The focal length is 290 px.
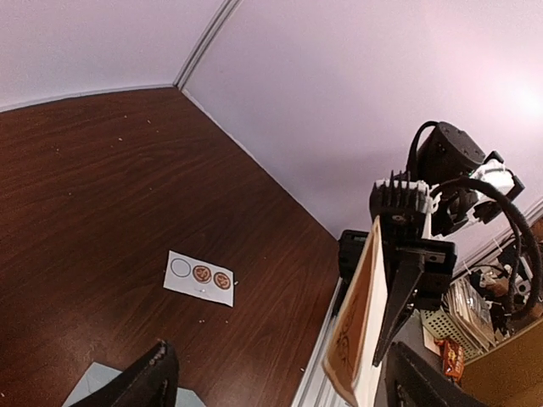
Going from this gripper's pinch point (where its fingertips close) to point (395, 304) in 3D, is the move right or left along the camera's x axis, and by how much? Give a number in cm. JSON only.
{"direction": "right", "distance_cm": 8.3}

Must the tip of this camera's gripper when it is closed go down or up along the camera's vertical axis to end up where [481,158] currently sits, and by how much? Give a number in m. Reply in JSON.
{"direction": "up", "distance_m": 0.102}

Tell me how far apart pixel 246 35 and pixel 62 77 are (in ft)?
1.64

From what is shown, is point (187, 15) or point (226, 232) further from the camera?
point (187, 15)

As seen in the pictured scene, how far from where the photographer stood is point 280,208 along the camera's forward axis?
0.70m

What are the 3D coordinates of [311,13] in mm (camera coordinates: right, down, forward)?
(86, -517, 621)

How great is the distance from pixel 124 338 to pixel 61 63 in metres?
0.53

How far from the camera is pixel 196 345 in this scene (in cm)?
34.6

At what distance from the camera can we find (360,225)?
0.79m

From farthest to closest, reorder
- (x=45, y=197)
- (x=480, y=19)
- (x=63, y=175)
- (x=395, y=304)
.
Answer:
(x=480, y=19), (x=63, y=175), (x=45, y=197), (x=395, y=304)

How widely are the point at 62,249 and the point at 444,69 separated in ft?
2.75

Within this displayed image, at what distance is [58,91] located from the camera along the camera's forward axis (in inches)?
17.54

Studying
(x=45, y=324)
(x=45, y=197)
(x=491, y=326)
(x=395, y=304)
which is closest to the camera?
(x=395, y=304)

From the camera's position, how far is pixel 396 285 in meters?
0.19

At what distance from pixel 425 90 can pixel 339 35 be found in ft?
0.84

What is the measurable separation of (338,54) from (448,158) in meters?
0.56

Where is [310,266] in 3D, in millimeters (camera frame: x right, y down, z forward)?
(68, 120, 619)

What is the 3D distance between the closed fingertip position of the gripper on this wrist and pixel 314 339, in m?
0.44

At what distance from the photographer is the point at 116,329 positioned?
290 mm

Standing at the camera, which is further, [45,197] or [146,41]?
[146,41]

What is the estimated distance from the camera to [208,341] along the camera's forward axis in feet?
1.19

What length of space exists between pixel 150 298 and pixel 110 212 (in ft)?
0.49

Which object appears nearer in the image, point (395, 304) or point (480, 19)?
point (395, 304)

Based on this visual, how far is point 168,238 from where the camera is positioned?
0.43 meters

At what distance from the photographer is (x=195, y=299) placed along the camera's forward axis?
0.39 m

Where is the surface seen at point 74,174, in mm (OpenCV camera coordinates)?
(-330, -61, 378)

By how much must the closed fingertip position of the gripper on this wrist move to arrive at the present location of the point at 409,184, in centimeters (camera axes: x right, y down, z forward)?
(7.3, -6.9, 5.9)
